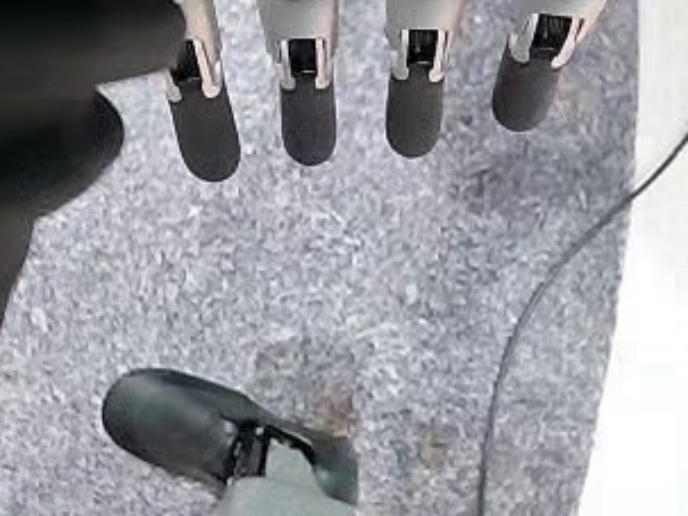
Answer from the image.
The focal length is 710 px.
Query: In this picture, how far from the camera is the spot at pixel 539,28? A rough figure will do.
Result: Approx. 15cm.
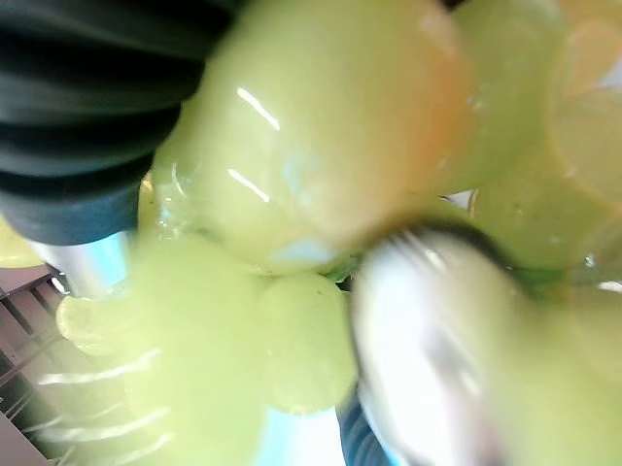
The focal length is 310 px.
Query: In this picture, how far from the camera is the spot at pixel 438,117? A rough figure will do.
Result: Approx. 7cm.
